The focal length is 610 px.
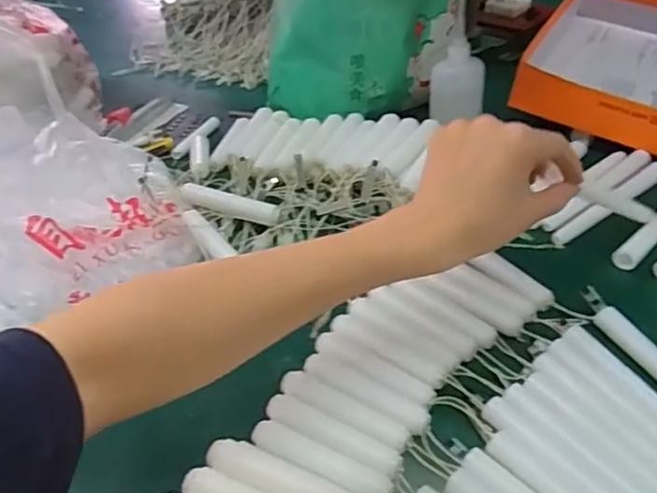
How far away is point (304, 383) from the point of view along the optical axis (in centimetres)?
40.8

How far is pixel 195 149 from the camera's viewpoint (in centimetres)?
69.0

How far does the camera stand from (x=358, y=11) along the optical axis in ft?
1.991

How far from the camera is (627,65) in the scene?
70.1 centimetres

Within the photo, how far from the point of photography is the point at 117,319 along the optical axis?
0.313 metres

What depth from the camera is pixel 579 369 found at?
0.397 meters

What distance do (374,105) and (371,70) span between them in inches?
1.59

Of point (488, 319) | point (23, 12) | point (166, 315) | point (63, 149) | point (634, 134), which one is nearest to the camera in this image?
point (166, 315)

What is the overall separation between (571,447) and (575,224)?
22.3cm

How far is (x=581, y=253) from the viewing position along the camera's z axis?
0.503 metres

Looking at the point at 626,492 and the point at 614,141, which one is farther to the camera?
the point at 614,141

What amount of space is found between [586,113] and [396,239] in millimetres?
345

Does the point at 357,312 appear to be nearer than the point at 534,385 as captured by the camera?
No

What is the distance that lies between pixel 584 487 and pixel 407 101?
0.462 metres

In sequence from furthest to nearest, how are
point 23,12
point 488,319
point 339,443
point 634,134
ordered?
1. point 23,12
2. point 634,134
3. point 488,319
4. point 339,443

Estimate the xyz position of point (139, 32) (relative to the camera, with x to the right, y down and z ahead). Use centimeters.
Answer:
(-31.3, -35.7, 102.5)

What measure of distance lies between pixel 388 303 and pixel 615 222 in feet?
0.714

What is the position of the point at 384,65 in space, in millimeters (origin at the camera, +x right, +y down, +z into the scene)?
(59, -191, 644)

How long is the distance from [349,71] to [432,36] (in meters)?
0.101

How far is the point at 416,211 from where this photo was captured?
14.09 inches

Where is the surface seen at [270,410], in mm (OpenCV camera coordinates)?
(-37, 105, 396)

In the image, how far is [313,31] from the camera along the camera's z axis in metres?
0.641

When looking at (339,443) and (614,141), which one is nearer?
(339,443)
